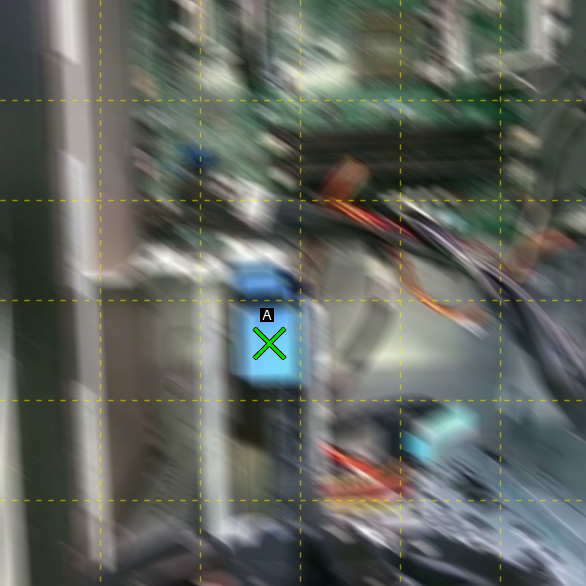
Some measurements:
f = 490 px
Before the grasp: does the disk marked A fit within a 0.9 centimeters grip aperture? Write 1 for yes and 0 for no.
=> 0
